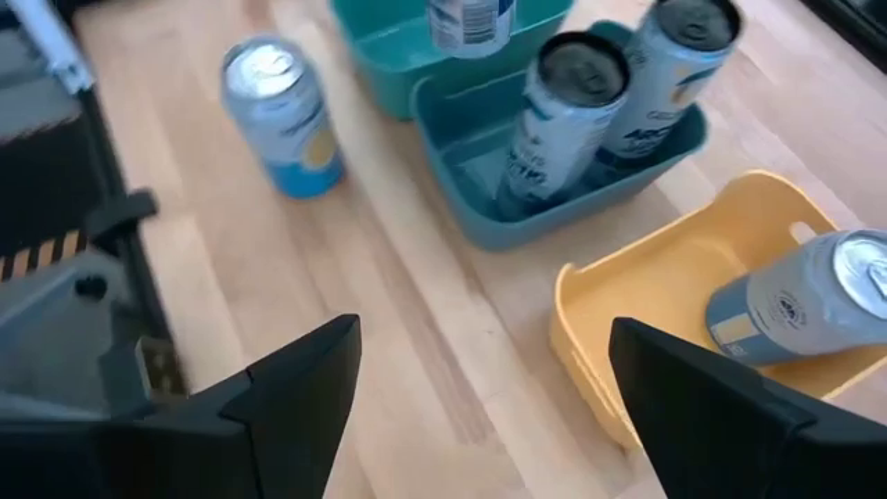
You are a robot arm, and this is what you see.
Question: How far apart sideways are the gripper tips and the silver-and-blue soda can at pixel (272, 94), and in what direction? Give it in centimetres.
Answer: Left 12.0 centimetres

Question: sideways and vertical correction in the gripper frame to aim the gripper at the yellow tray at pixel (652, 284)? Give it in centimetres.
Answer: Right 15.8 centimetres / down 9.7 centimetres

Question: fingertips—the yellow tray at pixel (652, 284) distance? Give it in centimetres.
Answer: 30.1 centimetres

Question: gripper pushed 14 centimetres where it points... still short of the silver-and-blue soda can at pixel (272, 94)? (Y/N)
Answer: Y

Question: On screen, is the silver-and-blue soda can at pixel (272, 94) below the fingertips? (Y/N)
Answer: N

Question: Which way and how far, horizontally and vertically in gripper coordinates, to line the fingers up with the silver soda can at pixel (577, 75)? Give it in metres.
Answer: Right 0.063 metres / up 0.060 metres

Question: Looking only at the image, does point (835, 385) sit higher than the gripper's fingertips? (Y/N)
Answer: N

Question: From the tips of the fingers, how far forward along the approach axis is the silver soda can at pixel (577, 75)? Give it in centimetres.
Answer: 17.1 centimetres

